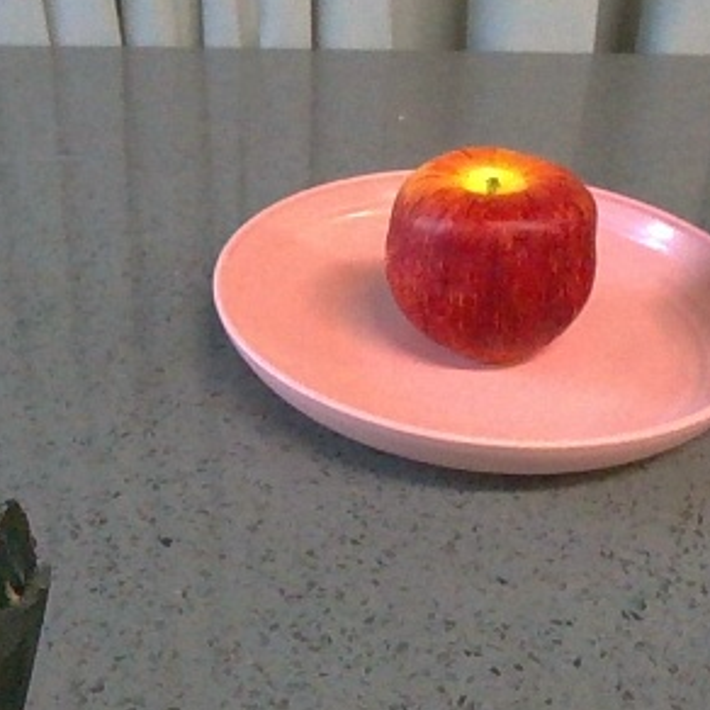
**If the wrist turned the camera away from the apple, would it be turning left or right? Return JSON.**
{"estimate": "left"}

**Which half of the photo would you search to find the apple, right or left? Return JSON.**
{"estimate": "right"}

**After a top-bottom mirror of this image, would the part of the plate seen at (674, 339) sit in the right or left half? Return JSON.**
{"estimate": "right"}

